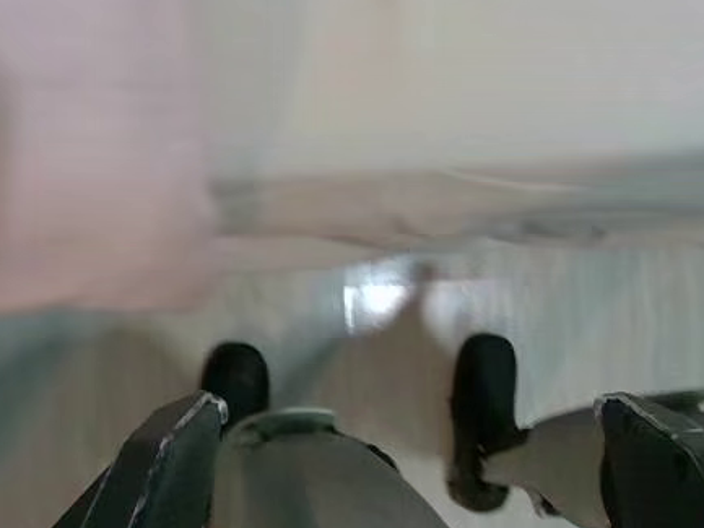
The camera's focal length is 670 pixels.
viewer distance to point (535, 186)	25.4 centimetres
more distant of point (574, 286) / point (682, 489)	Point (574, 286)
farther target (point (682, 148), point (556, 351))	Point (556, 351)
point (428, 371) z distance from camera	68.5 centimetres
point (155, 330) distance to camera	63.1 centimetres
